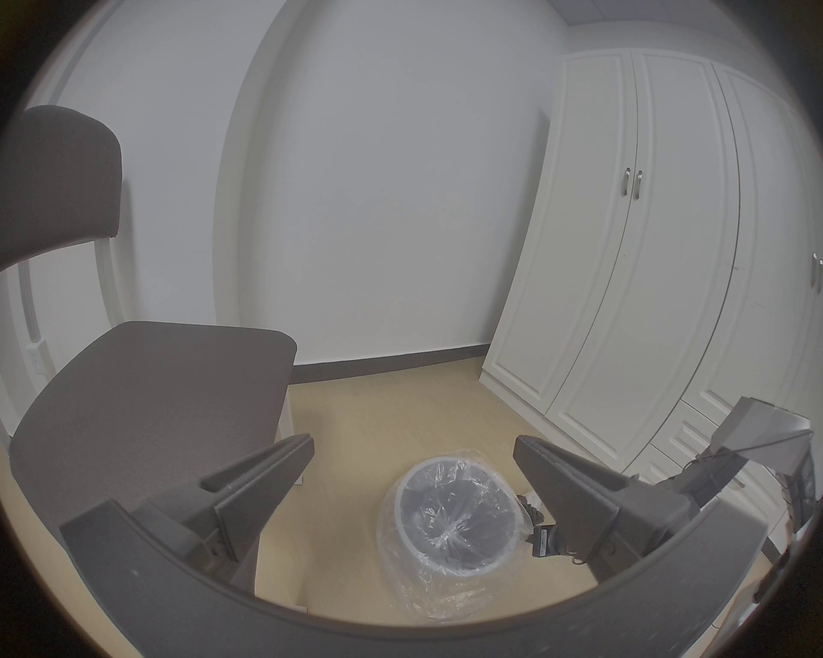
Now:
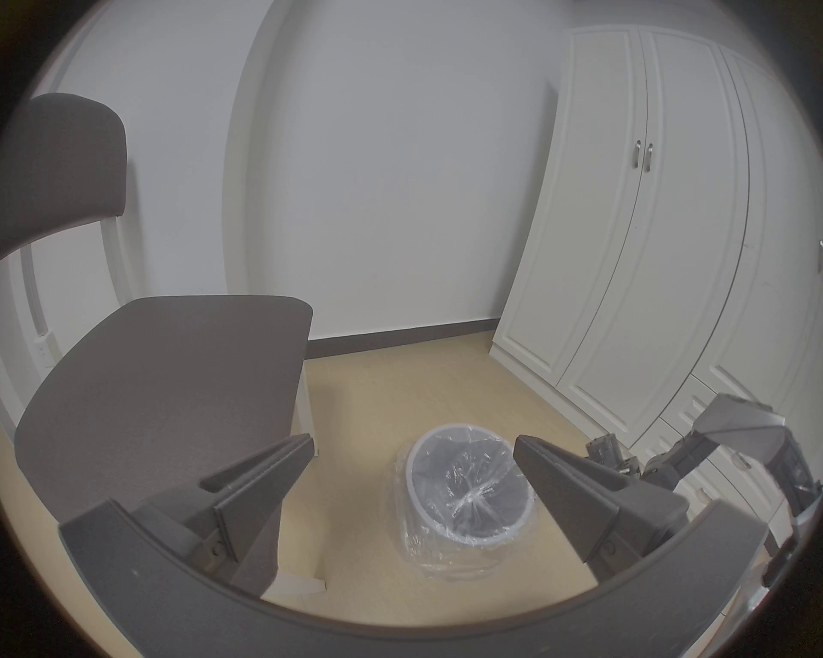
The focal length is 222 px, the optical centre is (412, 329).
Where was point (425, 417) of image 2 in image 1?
[412, 446]
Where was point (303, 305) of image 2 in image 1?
[285, 338]
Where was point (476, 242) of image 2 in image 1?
[465, 270]
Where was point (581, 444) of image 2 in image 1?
hidden
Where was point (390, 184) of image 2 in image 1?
[382, 213]
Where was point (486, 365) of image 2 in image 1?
[475, 392]
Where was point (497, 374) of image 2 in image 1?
[486, 401]
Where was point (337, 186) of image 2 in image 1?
[329, 213]
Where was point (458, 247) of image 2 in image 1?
[447, 275]
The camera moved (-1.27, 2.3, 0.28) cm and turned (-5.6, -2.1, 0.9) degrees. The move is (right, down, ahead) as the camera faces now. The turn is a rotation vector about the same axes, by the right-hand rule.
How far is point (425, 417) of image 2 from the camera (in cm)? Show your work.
Match in image 1: (412, 446)
Lens distortion: too large to triangulate
Estimated depth: about 72.5 cm
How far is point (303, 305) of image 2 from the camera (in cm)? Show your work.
Match in image 1: (285, 338)
Lens distortion: too large to triangulate
Estimated depth: about 32.3 cm
